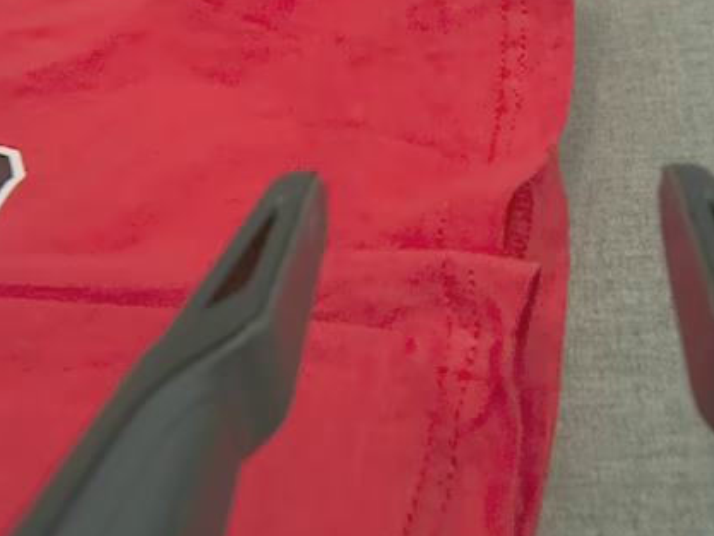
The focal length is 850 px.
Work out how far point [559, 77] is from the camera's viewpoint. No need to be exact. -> 186mm.
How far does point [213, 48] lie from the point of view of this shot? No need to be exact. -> 246mm.
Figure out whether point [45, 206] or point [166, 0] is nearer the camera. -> Point [45, 206].
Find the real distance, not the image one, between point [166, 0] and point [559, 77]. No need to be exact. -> 132mm.
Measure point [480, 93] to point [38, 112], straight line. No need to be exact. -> 132mm.
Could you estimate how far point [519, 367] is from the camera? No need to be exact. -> 154mm.
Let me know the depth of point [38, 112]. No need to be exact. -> 250mm.
